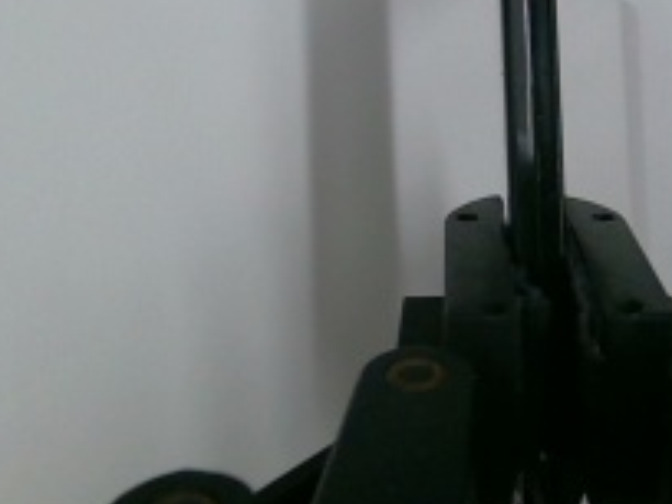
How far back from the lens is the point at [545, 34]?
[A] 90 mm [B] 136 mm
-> A
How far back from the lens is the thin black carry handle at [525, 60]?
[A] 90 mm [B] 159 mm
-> A
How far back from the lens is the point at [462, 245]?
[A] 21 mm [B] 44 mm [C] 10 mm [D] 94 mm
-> D
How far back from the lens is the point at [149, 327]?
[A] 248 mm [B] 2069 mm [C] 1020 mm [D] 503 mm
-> A
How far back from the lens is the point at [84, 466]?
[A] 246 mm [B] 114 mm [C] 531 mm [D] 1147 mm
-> A
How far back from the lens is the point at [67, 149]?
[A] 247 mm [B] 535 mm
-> A
